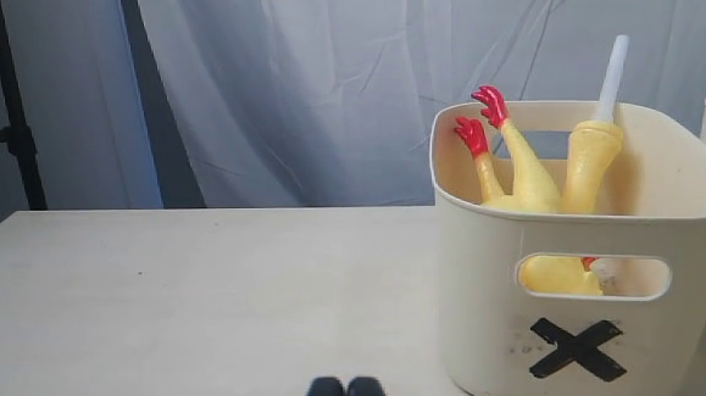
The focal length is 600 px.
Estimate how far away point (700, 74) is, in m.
0.737
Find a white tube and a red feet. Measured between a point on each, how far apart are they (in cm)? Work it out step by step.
White tube: at (604, 115), depth: about 50.1 cm
Red feet: at (468, 130), depth: about 51.9 cm
Difference across the image: about 10.8 cm
Depth difference = 51.9 - 50.1 = 1.8 cm
Straight-line distance = sqrt(difference across the image^2 + depth difference^2) = sqrt(10.8^2 + 1.8^2) = 10.9 cm
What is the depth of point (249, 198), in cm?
96.4
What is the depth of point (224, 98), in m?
0.883
